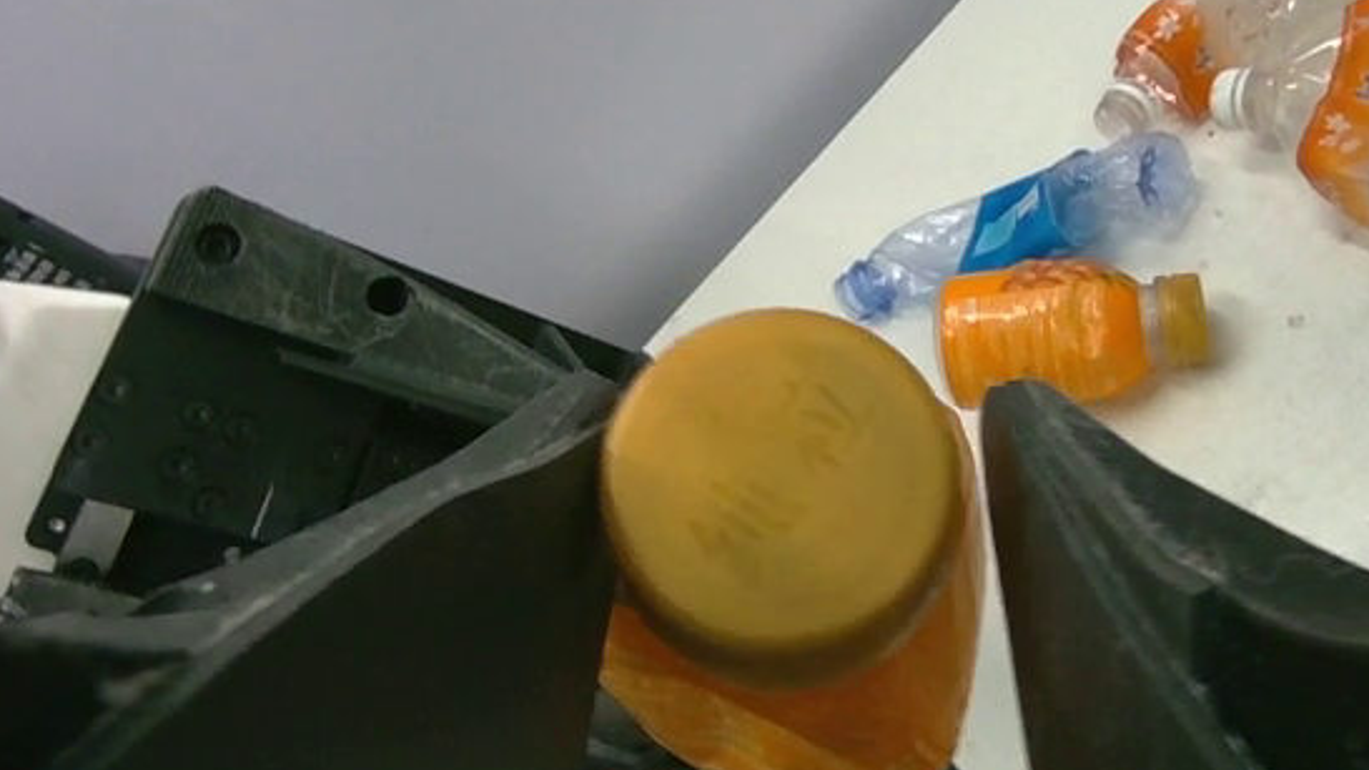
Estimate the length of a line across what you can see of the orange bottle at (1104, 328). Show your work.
Real size ≈ 11.6 cm
Endpoints: (941, 338), (1207, 322)
Size in pixels = √((1207 − 941)² + (338 − 322)²) = 266 px
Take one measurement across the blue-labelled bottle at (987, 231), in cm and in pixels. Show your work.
Real size ≈ 20.0 cm
Endpoints: (838, 277), (1189, 170)
Size in pixels = √((1189 − 838)² + (277 − 170)²) = 367 px
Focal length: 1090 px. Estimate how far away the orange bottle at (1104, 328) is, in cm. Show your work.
Depth = focal length × real size ÷ size in pixels = 1090 × 11.6 ÷ 266 = 47.5 cm
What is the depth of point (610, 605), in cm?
13.2
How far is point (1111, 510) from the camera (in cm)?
9.5
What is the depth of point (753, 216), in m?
0.799
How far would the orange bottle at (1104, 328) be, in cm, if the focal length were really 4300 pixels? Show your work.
Depth = focal length × real size ÷ size in pixels = 4300 × 11.6 ÷ 266 = 187.5 cm
